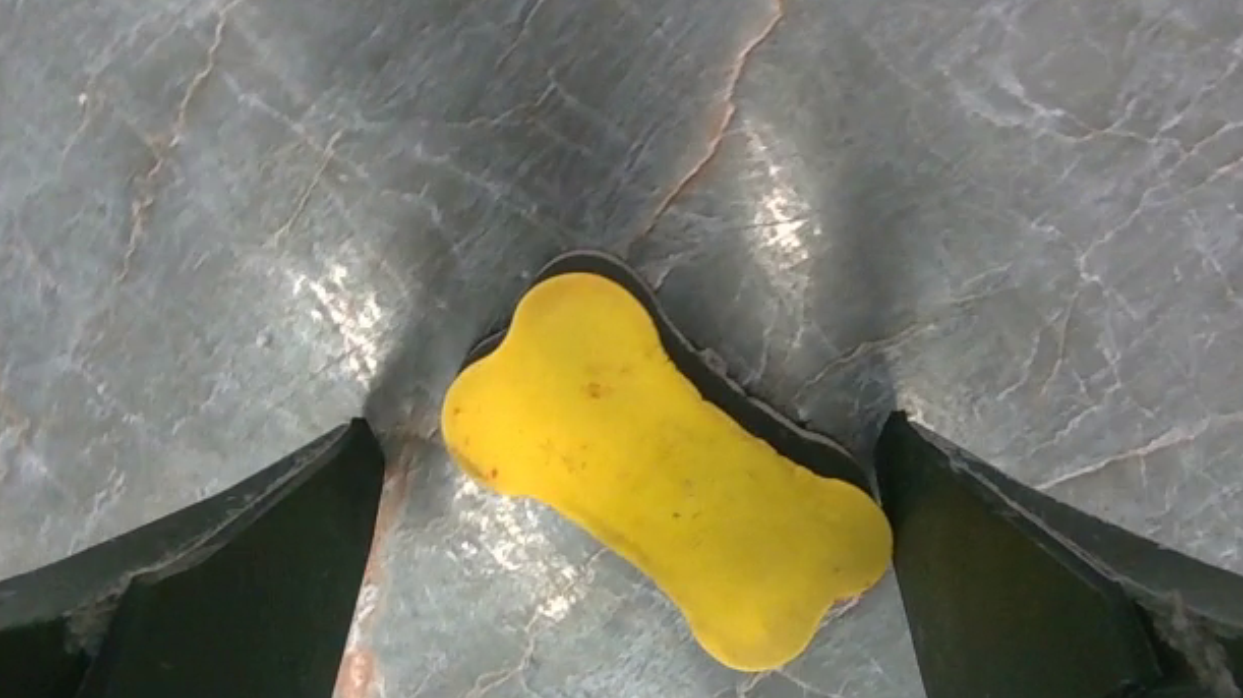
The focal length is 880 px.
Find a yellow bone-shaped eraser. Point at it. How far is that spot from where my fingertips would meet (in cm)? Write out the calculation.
Where the fingertips would meet: at (627, 442), depth ≈ 15.0 cm
Yellow bone-shaped eraser: at (595, 422), depth ≈ 12.9 cm
Ahead = object depth − fingertip depth = 12.9 − 15.0 = -2.1 cm
Right of the fingertips ≈ -0.4 cm
Down from the fingertips ≈ -0.5 cm
Total distance = √(ahead² + right² + down²) = √((-2.1)² + (-0.4)² + (-0.5)²) = 2.2 cm
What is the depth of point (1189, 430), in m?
0.151
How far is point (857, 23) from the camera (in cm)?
13.3
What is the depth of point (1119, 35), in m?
0.133
